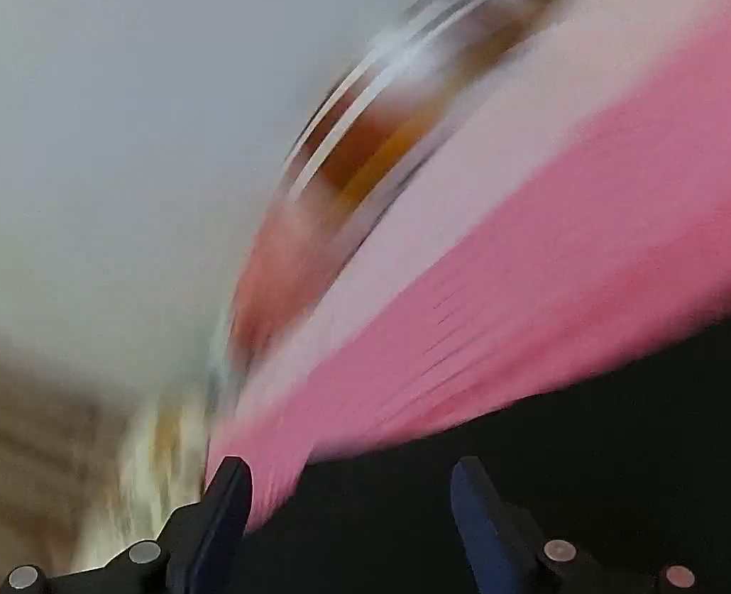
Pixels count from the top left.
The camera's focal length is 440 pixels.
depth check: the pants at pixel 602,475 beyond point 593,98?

No.

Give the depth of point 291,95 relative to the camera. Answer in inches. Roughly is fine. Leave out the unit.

25

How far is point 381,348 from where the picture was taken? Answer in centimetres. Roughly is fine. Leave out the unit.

42

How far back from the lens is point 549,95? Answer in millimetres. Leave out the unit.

354

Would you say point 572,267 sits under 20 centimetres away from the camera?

No.

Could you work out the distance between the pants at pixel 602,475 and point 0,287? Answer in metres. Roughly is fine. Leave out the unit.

1.34

